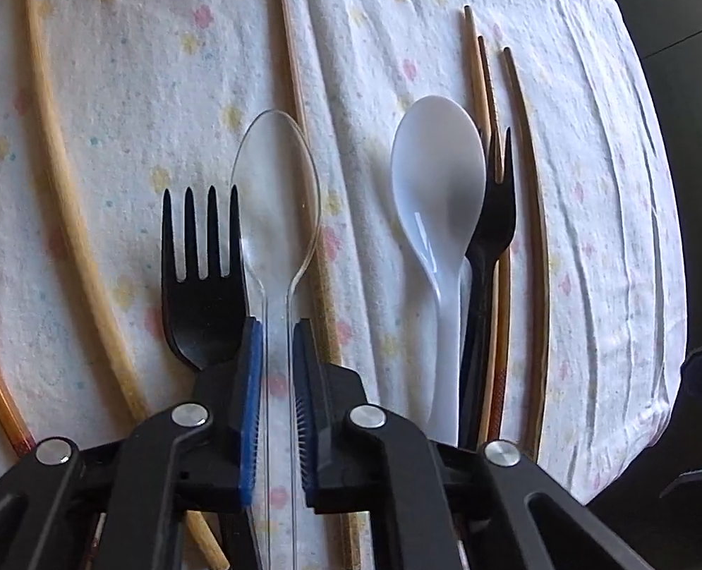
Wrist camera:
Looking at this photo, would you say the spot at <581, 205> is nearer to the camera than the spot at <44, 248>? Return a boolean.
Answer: false
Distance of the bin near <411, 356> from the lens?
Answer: not visible
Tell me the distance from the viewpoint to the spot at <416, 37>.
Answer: 161 mm
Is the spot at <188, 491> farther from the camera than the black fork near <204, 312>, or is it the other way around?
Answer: the black fork near <204, 312>
